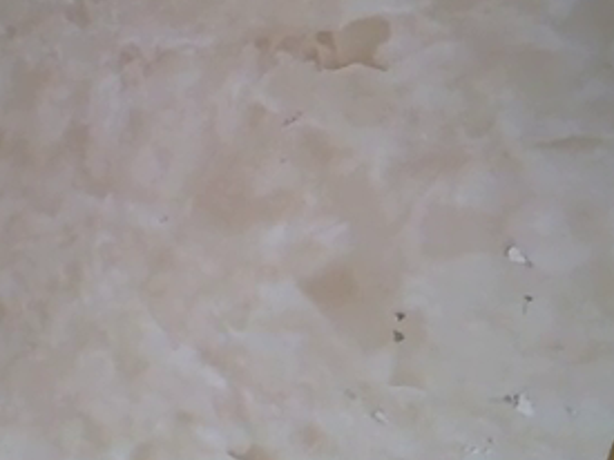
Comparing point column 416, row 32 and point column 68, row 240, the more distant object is point column 68, row 240.
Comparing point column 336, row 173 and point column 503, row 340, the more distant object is point column 336, row 173.
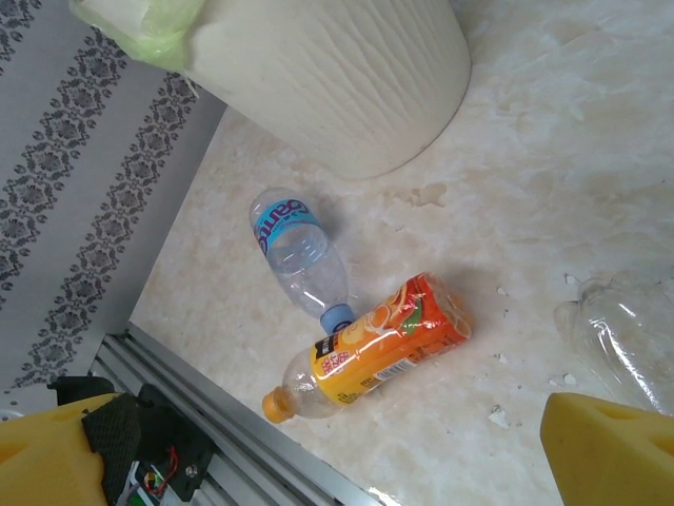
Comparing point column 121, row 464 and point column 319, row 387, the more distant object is point column 319, row 387.
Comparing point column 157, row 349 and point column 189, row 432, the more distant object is point column 157, row 349.
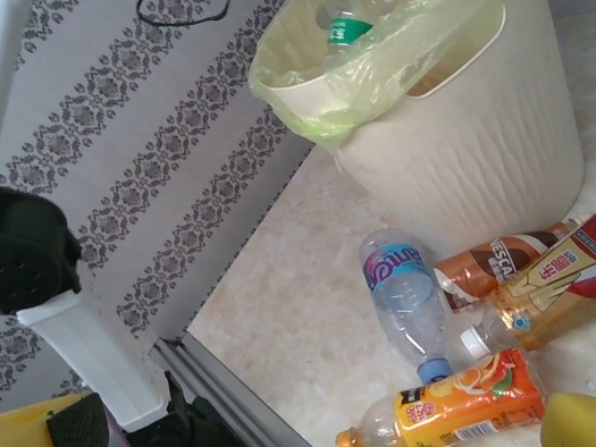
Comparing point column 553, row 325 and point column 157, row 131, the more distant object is point column 157, row 131.
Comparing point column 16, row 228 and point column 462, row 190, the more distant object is point column 462, row 190.
